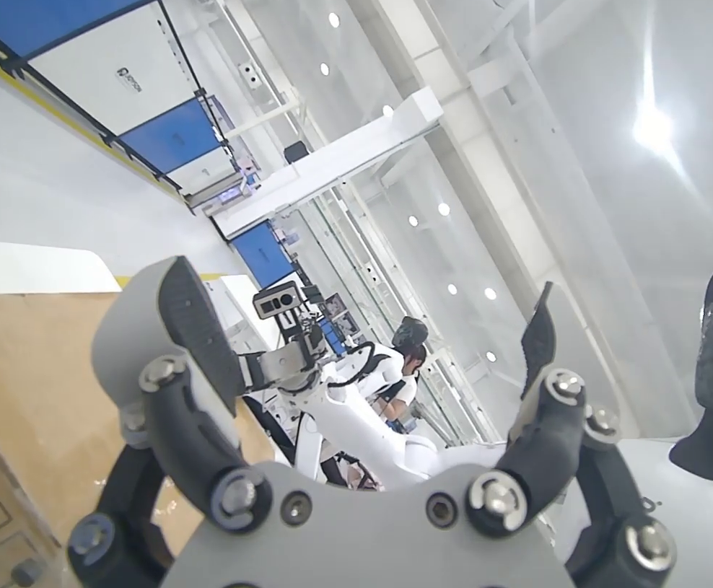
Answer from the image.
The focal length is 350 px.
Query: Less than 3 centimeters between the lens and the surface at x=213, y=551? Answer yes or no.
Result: no
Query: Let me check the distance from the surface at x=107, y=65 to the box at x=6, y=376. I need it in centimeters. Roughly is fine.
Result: 331 centimeters
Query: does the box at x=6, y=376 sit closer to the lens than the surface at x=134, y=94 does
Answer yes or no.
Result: yes
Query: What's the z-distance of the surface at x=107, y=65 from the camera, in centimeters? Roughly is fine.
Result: 239 centimeters
